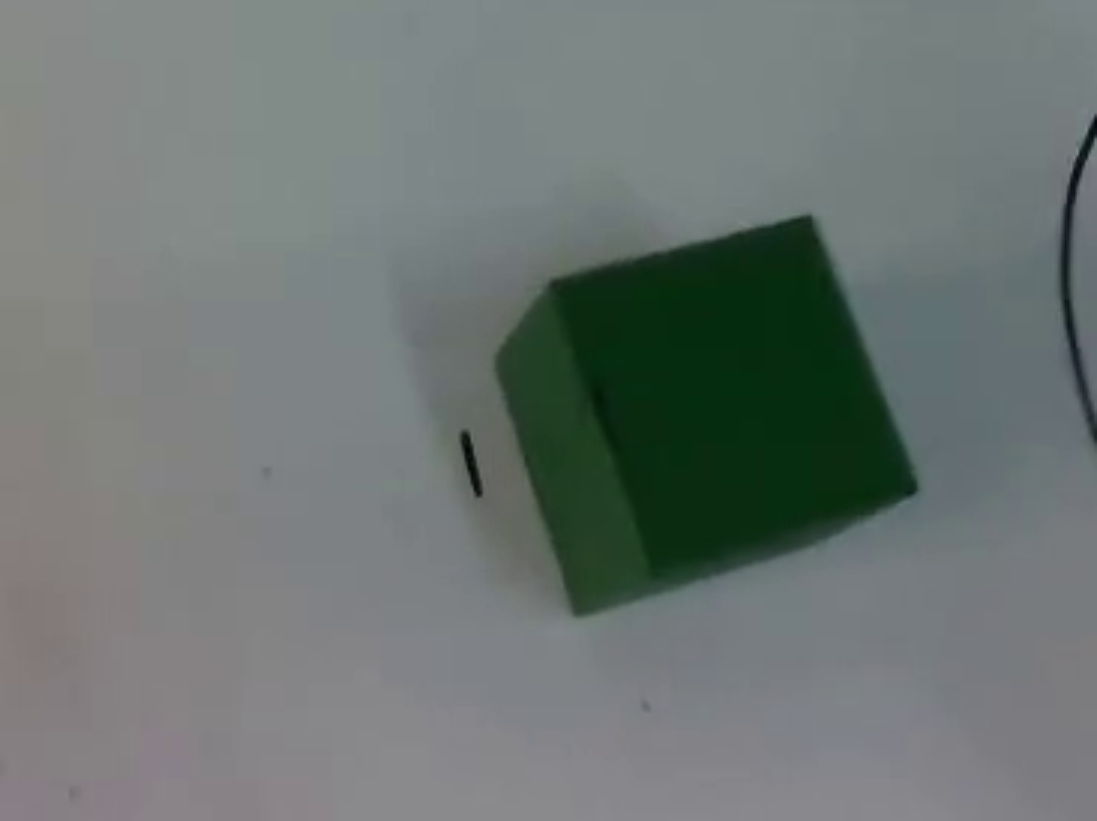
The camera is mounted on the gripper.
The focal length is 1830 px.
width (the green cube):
6 cm
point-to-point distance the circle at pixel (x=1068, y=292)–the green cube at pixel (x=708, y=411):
12 cm
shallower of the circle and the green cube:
The green cube
